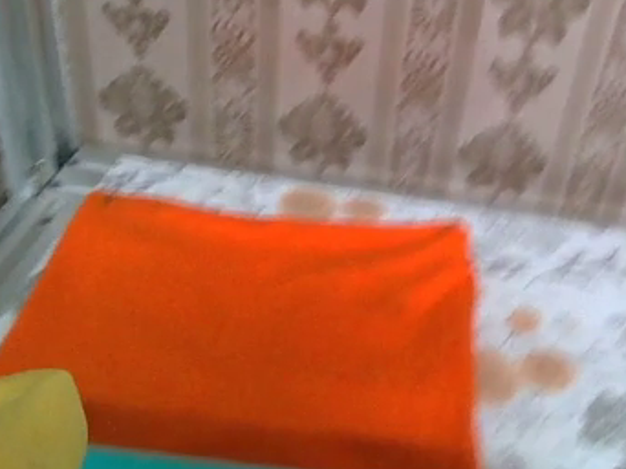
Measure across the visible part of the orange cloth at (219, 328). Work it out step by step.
Physical size ≈ 23.8 cm
Opposite edges: (27, 306), (472, 358)
Apparent size = √((472 - 27)² + (358 - 306)²) = 448 px
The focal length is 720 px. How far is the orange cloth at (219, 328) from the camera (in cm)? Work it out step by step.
Distance = focal length × physical size / apparent size = 720 × 23.8 / 448 = 38.2 cm
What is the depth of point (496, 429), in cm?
38.0
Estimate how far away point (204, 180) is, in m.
0.528
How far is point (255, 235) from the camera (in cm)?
43.5
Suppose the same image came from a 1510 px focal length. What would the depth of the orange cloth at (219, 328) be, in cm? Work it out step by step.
Distance = focal length × physical size / apparent size = 1510 × 23.8 / 448 = 80.2 cm
